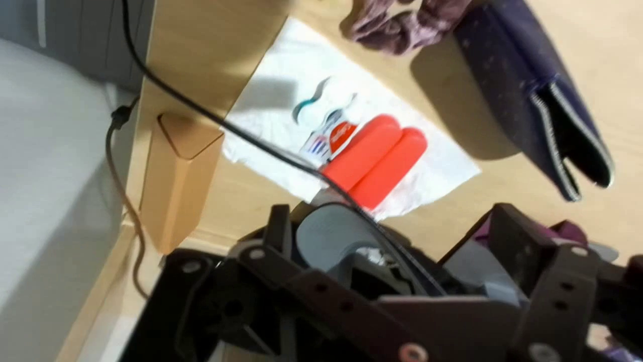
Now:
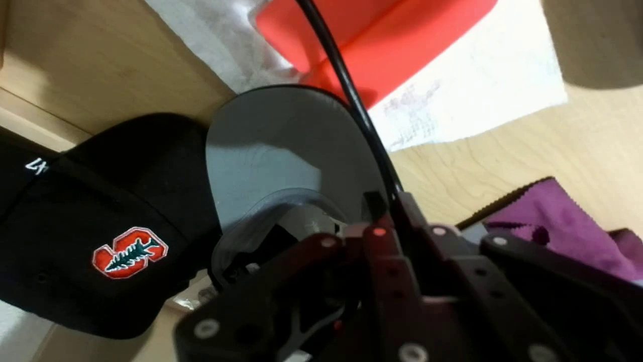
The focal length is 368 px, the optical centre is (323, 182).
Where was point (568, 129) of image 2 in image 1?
[495, 179]
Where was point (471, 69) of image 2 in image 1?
[429, 168]
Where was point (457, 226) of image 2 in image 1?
[459, 242]
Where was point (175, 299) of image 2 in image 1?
hidden
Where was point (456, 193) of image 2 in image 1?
[450, 225]
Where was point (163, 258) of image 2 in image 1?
hidden
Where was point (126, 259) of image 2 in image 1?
hidden
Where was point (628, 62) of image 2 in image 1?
[506, 146]
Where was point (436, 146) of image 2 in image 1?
[428, 204]
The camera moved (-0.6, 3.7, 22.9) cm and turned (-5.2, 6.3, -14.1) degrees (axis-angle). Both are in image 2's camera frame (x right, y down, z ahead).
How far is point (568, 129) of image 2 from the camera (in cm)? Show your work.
Same point in image 1: (495, 179)
Lens distortion: small
Without the rotation = (495, 179) rotated by (5.2, -6.3, 14.1) degrees = (448, 182)
Parallax in x = 448 - 568 = -120 px
Pixels from centre = 448 - 323 = 125 px
Depth = (focal length × move right - pixels from centre × move ahead) / parallax = (368 × (-0.6) - 125 × 22.9) / (-120) = (-220.8 - 2862.5) / (-120) = -3083.3 / (-120) = 25.7 cm
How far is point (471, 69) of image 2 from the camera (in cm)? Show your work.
Same point in image 1: (429, 168)
Lens distortion: small
Without the rotation = (429, 168) rotated by (5.2, -6.3, 14.1) degrees = (391, 156)
Parallax in y = 156 - 69 = 87 px
Pixels from centre = 156 - 182 = -26 px
Depth = (focal length × move down - pixels from centre × move ahead) / parallax = (368 × 3.7 - (-26) × 22.9) / 87 = (1361.6 - (-595.4)) / 87 = 1957 / 87 = 22.5 cm
